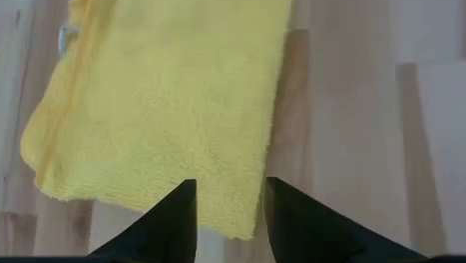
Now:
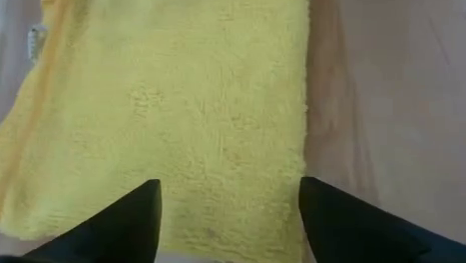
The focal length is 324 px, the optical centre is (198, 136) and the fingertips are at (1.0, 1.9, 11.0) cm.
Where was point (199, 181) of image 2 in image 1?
[189, 171]
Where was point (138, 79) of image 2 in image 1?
[149, 86]
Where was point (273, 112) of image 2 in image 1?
[246, 127]
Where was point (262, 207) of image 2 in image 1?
[231, 194]
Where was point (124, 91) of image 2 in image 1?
[138, 94]
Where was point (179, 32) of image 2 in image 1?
[184, 50]
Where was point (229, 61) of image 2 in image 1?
[218, 82]
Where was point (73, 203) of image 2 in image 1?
[99, 177]
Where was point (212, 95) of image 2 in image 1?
[203, 108]
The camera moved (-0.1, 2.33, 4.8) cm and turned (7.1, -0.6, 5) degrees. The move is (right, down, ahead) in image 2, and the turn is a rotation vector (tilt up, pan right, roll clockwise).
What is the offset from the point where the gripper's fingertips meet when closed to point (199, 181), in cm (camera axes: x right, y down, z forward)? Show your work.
In image 1: (189, 171)
Lens distortion: small
Corrected for the turn = (189, 171) rotated by (-7.1, 0.6, -5) degrees = (197, 213)
Shift in y = 213 - 181 = 32 px
Pixels from centre = 213 - 136 = 77 px
Depth = (focal length * move down - pixels from centre * move ahead) / shift = (324 * 2.33 - 77 * 4.8) / 32 = (754.92 - 369.6) / 32 = 385.32 / 32 = 12.0 cm
Right of the camera = (x - centre x) * depth / focal length = (199 - 198) * 12.0 / 324 = 0.0 cm
Down from the camera = (y - centre y) * depth / focal length = (181 - 136) * 12.0 / 324 = 1.7 cm
From the fingertips = (right, down, depth) - fingertips = (0.0, 1.7, 12.0) - (1.0, 1.9, 11.0) = (-1.0, -0.2, 1.0) cm
Would the fingertips close on that exact spot? maybe
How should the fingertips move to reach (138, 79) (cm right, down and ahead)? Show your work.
In image 1: (149, 86)
Lens distortion: small
Corrected for the turn = (149, 86) rotated by (-7.1, 0.6, -5) degrees = (151, 131)
Shift in y = 131 - 79 = 52 px
Pixels from centre = 131 - 136 = -5 px
Depth = (focal length * move down - pixels from centre * move ahead) / shift = (324 * 2.33 - (-5) * 4.8) / 52 = (754.92 - (-24)) / 52 = 778.92 / 52 = 15.0 cm
Right of the camera = (x - centre x) * depth / focal length = (138 - 198) * 15.0 / 324 = -2.8 cm
Down from the camera = (y - centre y) * depth / focal length = (79 - 136) * 15.0 / 324 = -2.6 cm
From the fingertips = (right, down, depth) - fingertips = (-2.8, -2.6, 15.0) - (1.0, 1.9, 11.0) = (-3.8, -4.5, 4.0) cm
Would the fingertips close on that exact spot? no
